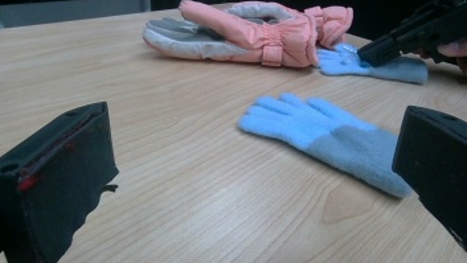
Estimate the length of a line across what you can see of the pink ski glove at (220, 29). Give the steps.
Actual size ~ 26.9 cm
Opposite edges: (148, 23), (343, 40)
Apparent size = sqrt((343 - 148)**2 + (40 - 23)**2) = 196 px
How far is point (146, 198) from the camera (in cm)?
16.2
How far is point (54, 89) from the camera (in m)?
0.26
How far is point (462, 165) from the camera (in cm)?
6.7
